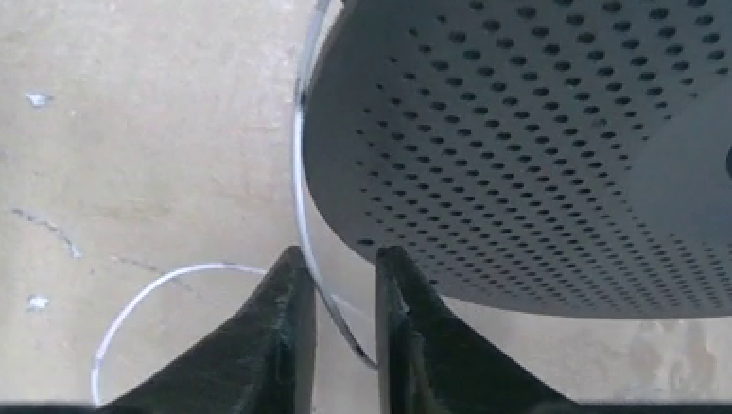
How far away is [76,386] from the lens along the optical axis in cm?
28.0

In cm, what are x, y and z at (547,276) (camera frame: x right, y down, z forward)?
(3.8, 1.5, 17.4)

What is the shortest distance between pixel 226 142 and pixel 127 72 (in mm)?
44

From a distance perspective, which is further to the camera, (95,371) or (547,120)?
(95,371)

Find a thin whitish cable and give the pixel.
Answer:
(299, 165)

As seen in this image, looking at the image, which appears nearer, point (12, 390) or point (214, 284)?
point (12, 390)

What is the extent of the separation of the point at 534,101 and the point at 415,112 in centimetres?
1.7

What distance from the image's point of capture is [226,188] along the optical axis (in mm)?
309

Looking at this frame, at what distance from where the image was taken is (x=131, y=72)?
0.301 metres

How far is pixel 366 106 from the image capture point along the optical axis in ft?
0.387

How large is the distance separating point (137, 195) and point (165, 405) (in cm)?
22.9

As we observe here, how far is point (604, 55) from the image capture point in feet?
0.352

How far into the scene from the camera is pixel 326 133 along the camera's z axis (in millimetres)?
125

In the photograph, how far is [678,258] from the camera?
16.9 centimetres

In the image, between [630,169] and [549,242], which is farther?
[549,242]

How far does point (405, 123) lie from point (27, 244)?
20.2cm

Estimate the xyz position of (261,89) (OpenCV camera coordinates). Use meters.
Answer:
(-0.041, -0.046, 0.319)

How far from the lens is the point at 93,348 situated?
0.931ft
